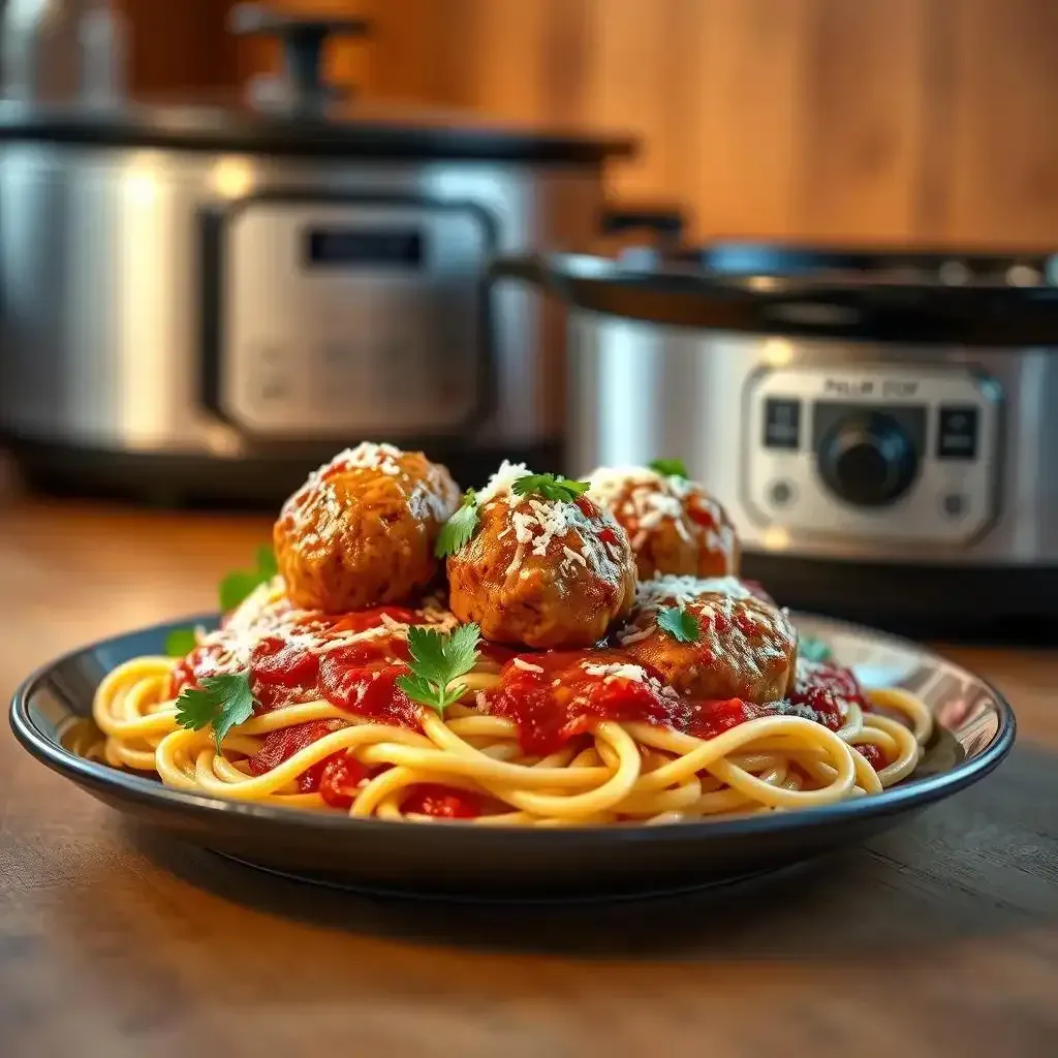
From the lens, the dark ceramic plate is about 75.5 cm away.
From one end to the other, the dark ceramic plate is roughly 25.5 cm.
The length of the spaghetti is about 23.7 cm.
